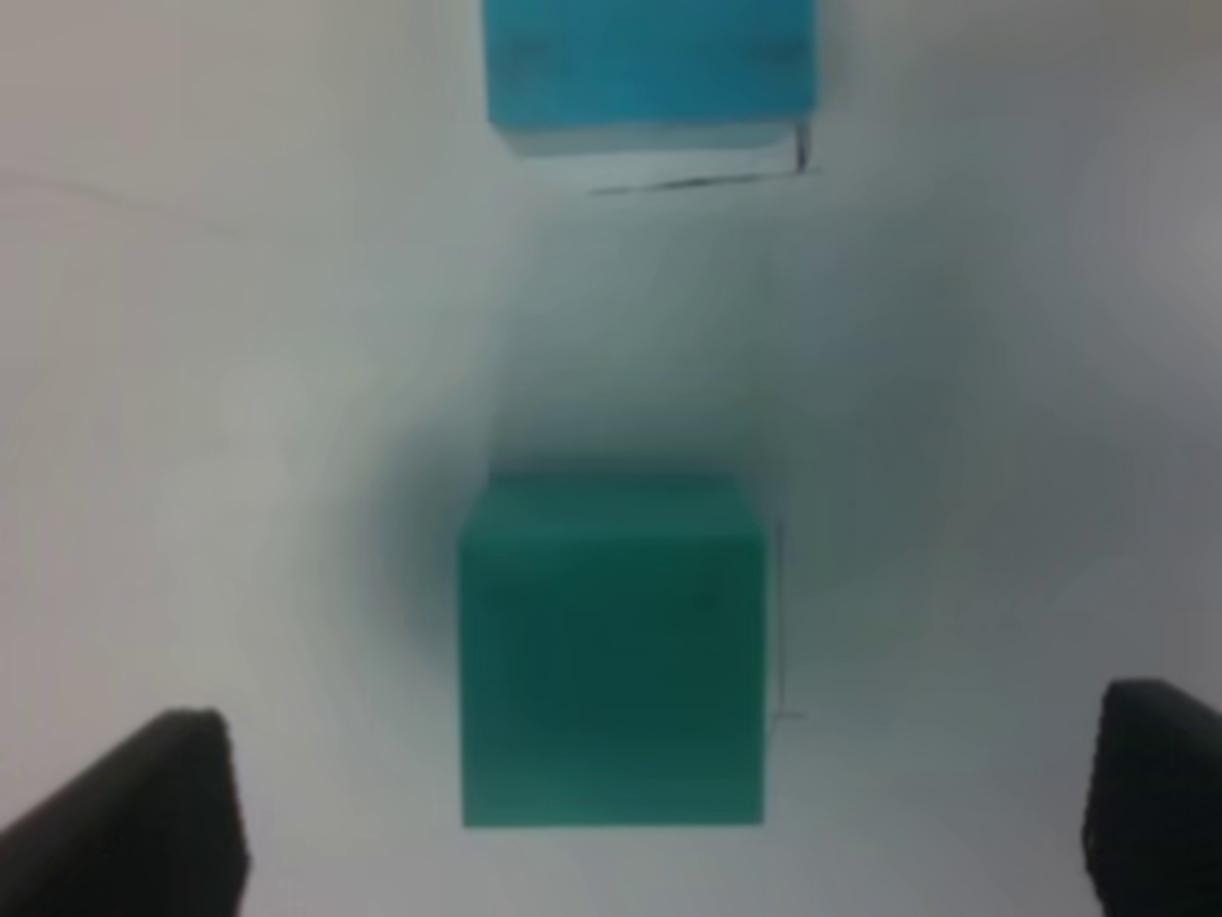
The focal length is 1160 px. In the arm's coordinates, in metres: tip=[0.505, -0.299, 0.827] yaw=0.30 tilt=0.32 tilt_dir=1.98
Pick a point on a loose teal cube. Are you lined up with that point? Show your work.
Loose teal cube: pixel (611, 652)
Spot straight below the gripper: (635, 677)
Gap right in the image ≈ -0.002 m
Gap up in the image ≈ 0.004 m
Image right, in the arm's axes = (cos(yaw), sin(yaw)) = (cos(0.30), sin(0.30)) = (0.955, 0.296)
Image up, in the arm's axes = (-sin(yaw), cos(yaw)) = (-0.296, 0.955)
Move = gap right × image right + gap up × image up = -0.002 × (0.955, 0.296) + 0.004 × (-0.296, 0.955) = (-0.003, 0.003) m
Goal = tip + move = (0.505, -0.299) + (-0.003, 0.003) = (0.502, -0.296) m
Distance to move = √((-0.003)² + 0.003²) = 0.004 m
Lined up (within 0.02 m)? 0.004 < 0.02, so yes
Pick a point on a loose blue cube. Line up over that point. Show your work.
Loose blue cube: pixel (648, 65)
Spot straight below the gripper: (635, 677)
Gap right in the image ≈ 0.001 m
Gap up in the image ≈ 0.075 m
Image right, in the arm's axes = (cos(yaw), sin(yaw)) = (cos(0.30), sin(0.30)) = (0.955, 0.296)
Image up, in the arm's axes = (-sin(yaw), cos(yaw)) = (-0.296, 0.955)
Move = gap right × image right + gap up × image up = 0.001 × (0.955, 0.296) + 0.075 × (-0.296, 0.955) = (-0.021, 0.072) m
Goal = tip + move = (0.505, -0.299) + (-0.021, 0.072) = (0.484, -0.227) m
Distance to move = √((-0.021)² + 0.072²) = 0.075 m
Lined up to begin with (within 0.02 m)? 0.075 ≥ 0.02, so no
